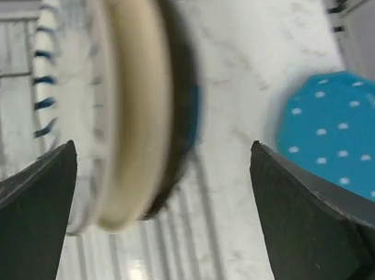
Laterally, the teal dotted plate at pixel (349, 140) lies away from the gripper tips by 9.1 in to the right.
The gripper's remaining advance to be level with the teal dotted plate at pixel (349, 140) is 6.8 in.
